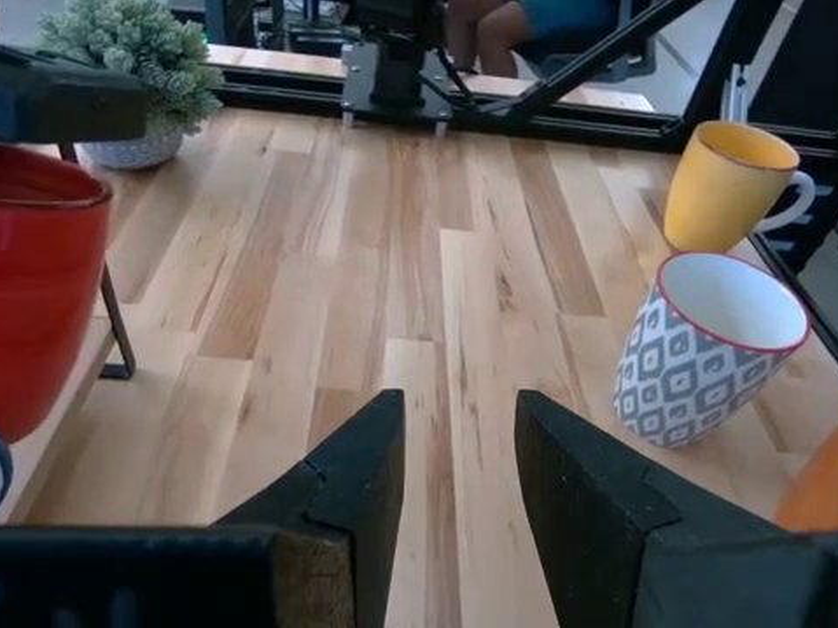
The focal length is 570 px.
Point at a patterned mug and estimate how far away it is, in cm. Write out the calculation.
Pixel: (683, 401)
Edge pixels: (625, 422), (762, 270)
Apparent size = √((762 − 625)² + (422 − 270)²) = 205 px
Physical size ≈ 12.5 cm
Depth = focal length × physical size ÷ apparent size = 570 × 12.5 ÷ 205 = 34.8 cm
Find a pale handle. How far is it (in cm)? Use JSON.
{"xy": [807, 189], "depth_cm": 49.9}
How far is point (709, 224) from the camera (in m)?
0.505
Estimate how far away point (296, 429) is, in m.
0.346
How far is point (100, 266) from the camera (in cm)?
21.3
